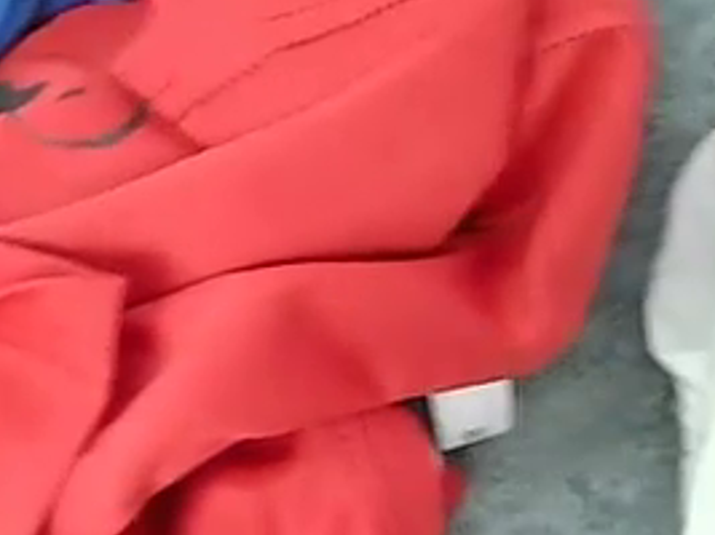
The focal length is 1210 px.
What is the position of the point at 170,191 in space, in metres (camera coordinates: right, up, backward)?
(-0.032, 0.013, -0.208)

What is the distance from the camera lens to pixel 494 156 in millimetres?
223

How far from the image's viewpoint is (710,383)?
24.6 cm

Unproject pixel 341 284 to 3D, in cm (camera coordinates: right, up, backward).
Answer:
(-0.3, -0.3, -21.7)

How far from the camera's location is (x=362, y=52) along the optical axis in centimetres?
22.8

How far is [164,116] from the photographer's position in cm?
23.6

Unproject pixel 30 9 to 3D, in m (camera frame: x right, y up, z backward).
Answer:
(-0.067, 0.054, -0.250)

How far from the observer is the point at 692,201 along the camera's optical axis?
0.856 feet

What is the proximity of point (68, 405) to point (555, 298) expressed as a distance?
90mm

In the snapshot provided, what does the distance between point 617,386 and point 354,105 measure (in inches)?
3.60

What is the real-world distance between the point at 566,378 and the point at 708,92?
0.066 meters

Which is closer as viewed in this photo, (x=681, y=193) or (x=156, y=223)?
(x=156, y=223)

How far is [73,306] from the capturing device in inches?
7.65

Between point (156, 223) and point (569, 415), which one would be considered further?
point (569, 415)

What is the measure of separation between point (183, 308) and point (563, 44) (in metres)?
0.084

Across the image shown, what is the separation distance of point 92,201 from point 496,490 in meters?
0.107

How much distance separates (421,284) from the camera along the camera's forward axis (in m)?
0.224

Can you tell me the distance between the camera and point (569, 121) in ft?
0.764

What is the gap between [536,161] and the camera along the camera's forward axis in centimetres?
23.4

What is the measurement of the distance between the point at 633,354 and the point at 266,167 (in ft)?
0.315
